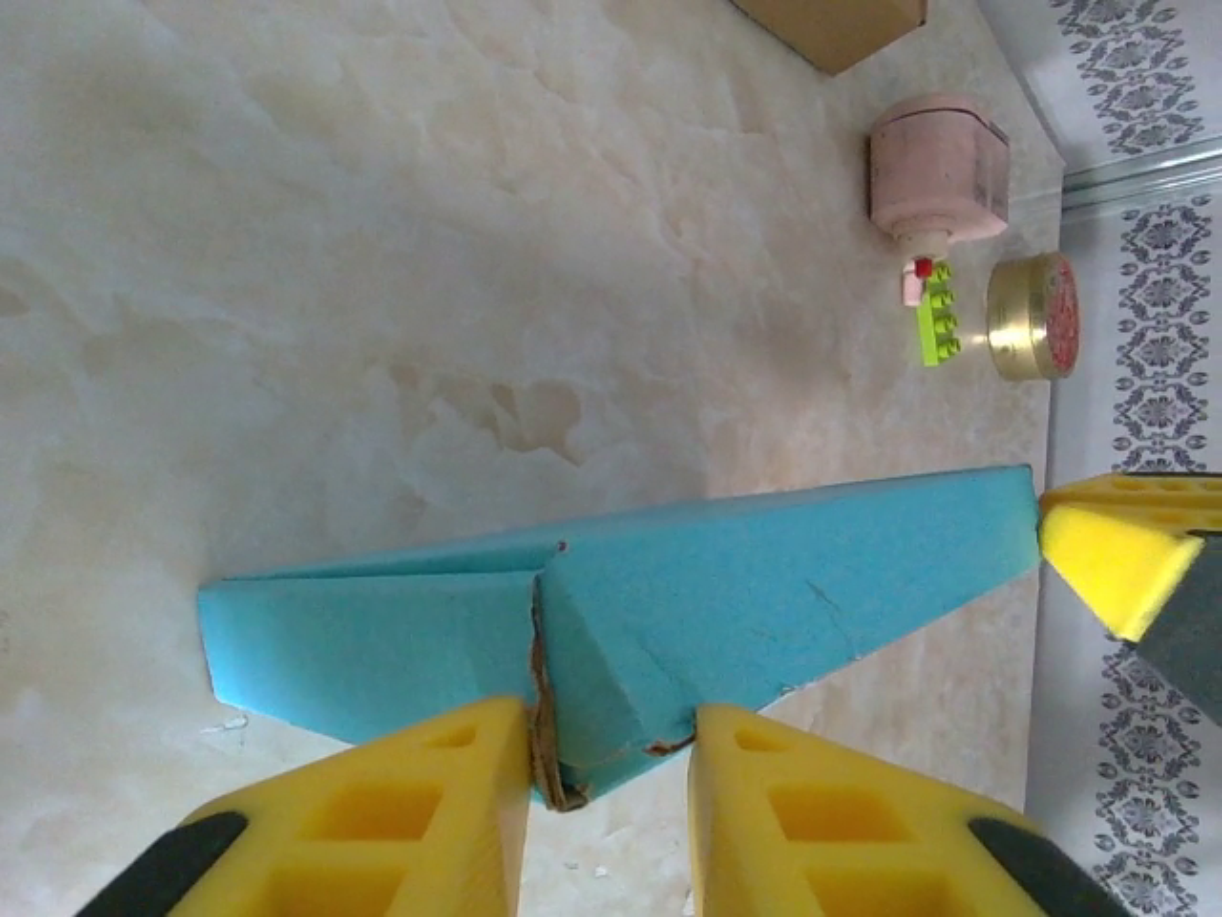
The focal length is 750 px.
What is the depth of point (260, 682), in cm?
16.2
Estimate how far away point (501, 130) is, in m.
0.246
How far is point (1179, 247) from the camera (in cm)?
71.3
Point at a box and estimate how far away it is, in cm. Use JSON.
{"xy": [833, 33], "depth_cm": 36.1}
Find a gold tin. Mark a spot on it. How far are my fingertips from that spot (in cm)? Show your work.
Where the fingertips would meet: at (604, 739), depth ≈ 9.4 cm
Gold tin: at (1033, 291), depth ≈ 55.2 cm
Forward = object depth - fingertip depth = 55.2 - 9.4 = 45.8 cm
Right of the fingertips ≈ 32.2 cm
Down from the fingertips ≈ -16.3 cm
Straight-line distance = sqrt(forward^2 + right^2 + down^2) = sqrt(45.8^2 + 32.2^2 + (-16.3)^2) = 58.3 cm
